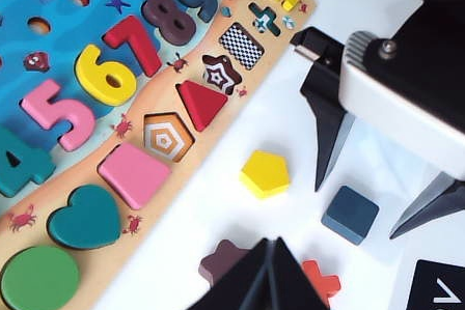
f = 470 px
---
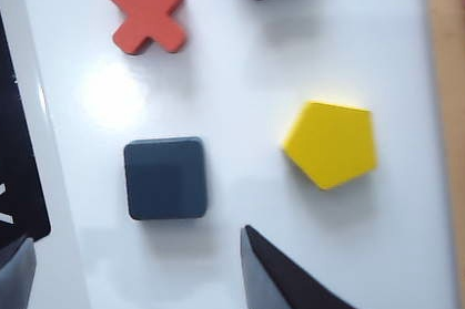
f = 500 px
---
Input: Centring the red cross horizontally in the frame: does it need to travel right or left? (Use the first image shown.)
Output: left
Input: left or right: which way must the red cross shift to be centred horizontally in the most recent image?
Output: right
